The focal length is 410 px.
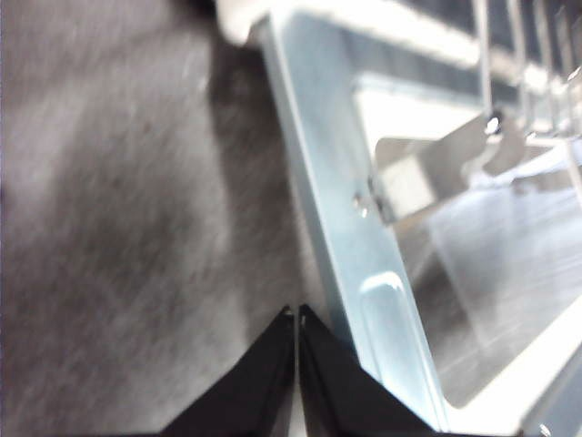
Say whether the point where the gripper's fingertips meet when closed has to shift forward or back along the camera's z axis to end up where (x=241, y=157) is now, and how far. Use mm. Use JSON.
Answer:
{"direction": "forward", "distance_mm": 20}

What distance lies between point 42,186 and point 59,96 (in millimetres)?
26

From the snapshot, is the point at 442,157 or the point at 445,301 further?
the point at 445,301

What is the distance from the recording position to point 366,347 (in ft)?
0.388

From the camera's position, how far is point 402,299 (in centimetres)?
13.9

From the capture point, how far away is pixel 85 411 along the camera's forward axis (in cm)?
11.0

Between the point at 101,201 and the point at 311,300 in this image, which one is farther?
the point at 311,300

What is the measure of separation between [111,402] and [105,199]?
0.056m

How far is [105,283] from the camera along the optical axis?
0.117 meters

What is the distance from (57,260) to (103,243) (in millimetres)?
12

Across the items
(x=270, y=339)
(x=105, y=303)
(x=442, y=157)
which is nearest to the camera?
(x=270, y=339)

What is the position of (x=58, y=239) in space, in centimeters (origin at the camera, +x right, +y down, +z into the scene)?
(-6.3, 0.5, 11.0)

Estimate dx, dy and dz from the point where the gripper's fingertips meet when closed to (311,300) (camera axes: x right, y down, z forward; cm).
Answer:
(0.6, 0.6, 3.4)

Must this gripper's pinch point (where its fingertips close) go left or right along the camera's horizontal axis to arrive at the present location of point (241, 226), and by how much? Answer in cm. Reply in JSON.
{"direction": "left", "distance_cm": 2.0}

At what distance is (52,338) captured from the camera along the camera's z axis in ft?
0.349

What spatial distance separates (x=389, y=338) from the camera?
0.127m

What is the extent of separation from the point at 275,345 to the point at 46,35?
10.3cm

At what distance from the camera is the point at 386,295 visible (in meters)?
0.132

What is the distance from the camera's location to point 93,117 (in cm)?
11.9

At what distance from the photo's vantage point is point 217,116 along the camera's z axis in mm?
148

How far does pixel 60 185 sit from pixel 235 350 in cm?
7.6

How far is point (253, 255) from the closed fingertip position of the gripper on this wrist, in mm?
29

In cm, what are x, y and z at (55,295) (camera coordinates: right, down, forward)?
(-6.3, 2.0, 10.8)

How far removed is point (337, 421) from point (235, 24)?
11.7 centimetres

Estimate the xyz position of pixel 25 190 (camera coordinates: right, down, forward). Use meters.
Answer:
(-0.069, -0.007, 0.106)

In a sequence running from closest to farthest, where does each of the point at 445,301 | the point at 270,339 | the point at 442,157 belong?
1. the point at 270,339
2. the point at 442,157
3. the point at 445,301

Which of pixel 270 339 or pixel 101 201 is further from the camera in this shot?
pixel 101 201
